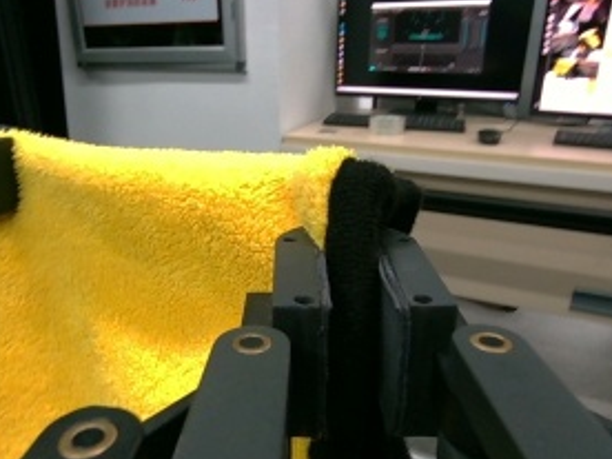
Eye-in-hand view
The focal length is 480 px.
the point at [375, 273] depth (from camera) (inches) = 3.4
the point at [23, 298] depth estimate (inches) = 6.0
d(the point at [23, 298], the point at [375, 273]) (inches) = 4.9
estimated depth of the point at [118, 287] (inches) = 5.5
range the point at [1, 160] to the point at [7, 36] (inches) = 57.3
